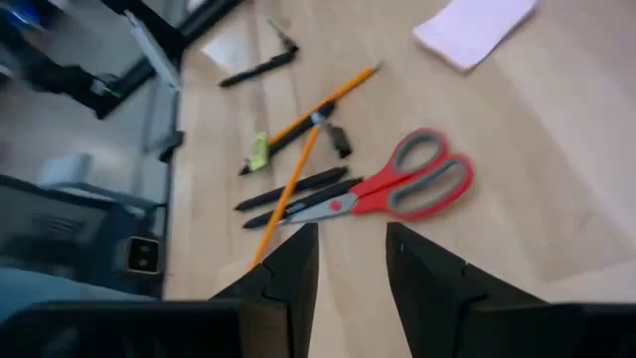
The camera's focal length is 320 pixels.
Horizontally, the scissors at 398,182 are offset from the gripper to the right.
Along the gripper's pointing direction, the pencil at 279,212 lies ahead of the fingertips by 186 millimetres.
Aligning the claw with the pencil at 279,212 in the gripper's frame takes 48 millimetres left and 83 millimetres down.
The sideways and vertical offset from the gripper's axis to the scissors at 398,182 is 54 millimetres right and 37 millimetres down.
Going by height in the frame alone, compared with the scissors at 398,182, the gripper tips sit lower.
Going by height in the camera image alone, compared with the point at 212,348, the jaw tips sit higher.
